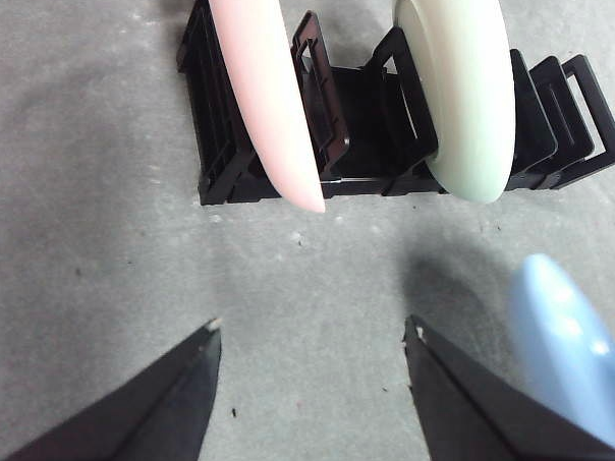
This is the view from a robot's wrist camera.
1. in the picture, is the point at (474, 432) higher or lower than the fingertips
lower
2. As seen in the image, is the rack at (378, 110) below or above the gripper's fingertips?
above
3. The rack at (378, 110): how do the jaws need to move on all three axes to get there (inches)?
right: 2.1, up: 0.8, forward: 12.0
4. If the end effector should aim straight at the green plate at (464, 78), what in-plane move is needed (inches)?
right: 3.3, up: 2.2
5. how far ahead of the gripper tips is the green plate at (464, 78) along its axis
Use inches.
6.6
